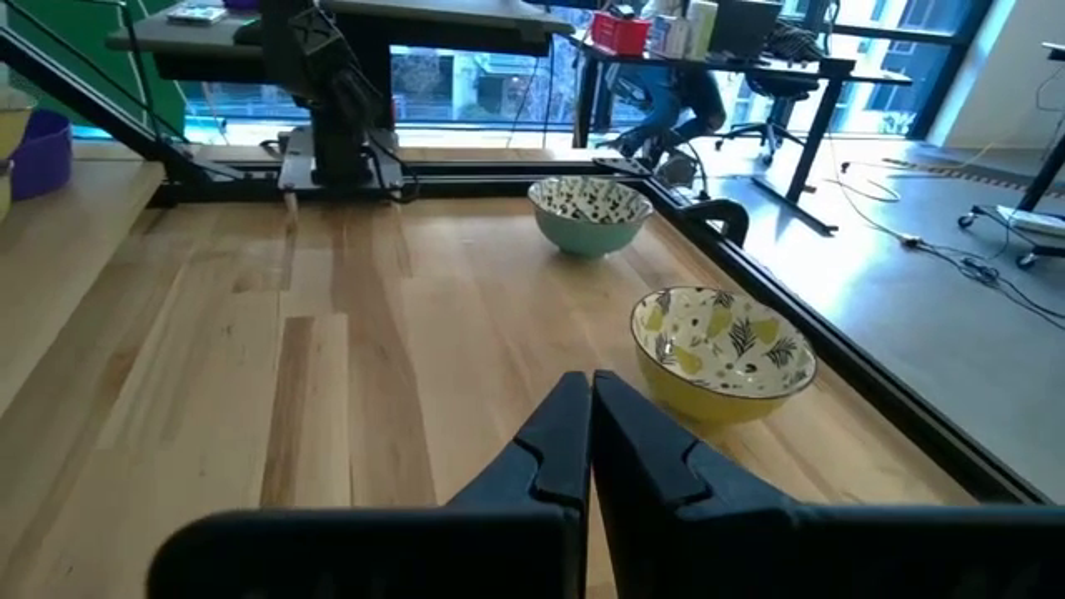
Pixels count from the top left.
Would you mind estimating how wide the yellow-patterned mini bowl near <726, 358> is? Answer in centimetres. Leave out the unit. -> 11.7
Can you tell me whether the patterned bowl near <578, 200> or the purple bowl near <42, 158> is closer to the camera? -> purple bowl
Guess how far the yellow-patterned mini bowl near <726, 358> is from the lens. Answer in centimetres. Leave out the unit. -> 39.9
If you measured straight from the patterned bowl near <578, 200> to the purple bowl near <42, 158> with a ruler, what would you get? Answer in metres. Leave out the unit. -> 0.455
